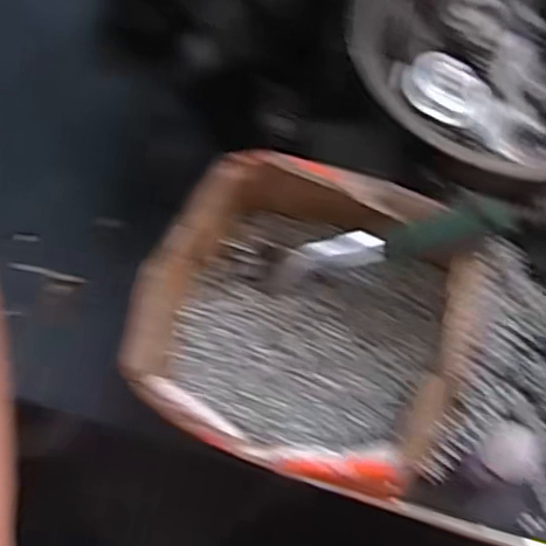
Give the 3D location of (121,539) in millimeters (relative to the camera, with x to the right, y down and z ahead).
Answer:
(-204, 360, 963)

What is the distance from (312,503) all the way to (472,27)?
1.061 feet

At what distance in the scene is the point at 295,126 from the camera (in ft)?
1.391

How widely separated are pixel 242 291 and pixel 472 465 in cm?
16.1

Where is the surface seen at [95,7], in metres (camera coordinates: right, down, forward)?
(-0.119, -0.176, 0.531)

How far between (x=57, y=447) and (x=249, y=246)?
46.5 centimetres

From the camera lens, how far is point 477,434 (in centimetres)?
38.9

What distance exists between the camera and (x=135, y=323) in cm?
35.9

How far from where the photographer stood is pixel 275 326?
0.419 metres

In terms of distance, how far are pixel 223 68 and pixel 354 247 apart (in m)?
0.135

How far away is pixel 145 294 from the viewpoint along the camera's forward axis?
36.5 cm

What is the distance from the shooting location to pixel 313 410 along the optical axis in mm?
397

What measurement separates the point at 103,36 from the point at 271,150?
0.189 m

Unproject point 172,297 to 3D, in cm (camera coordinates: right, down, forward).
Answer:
(-5.2, 1.4, 38.5)

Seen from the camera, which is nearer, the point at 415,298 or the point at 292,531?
the point at 415,298

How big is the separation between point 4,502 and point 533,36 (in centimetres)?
38.9

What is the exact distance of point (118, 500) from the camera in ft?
3.219

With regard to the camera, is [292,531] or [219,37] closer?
[219,37]

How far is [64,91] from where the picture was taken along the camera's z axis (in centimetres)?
52.6

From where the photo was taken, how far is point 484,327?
0.400 m
